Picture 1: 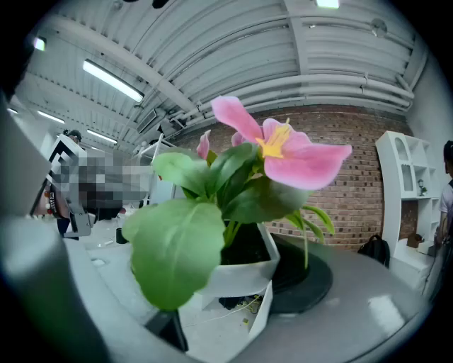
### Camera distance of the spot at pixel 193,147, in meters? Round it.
2.0

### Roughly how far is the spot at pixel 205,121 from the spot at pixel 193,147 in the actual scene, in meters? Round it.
0.6

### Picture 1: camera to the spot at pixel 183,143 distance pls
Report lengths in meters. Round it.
2.2

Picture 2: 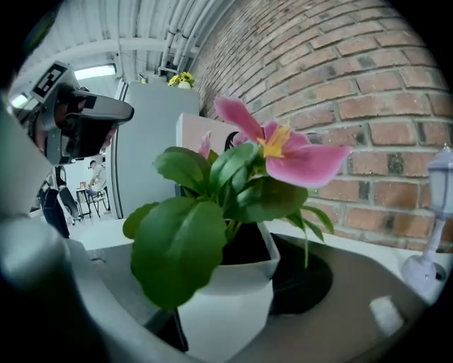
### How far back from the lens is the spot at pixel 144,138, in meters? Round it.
0.5

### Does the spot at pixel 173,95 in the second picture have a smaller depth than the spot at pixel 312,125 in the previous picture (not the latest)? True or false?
true

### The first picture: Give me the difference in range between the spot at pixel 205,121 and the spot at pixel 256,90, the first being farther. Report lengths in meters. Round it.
0.8

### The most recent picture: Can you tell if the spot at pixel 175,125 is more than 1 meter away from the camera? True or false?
false

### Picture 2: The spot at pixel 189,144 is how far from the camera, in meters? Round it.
0.3

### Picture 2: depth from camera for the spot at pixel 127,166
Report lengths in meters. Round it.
0.4

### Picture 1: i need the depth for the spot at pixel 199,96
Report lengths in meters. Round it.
1.6

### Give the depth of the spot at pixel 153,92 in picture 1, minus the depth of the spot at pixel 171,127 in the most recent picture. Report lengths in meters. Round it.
0.9

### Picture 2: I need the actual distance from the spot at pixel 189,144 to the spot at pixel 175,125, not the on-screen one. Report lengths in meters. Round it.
0.4

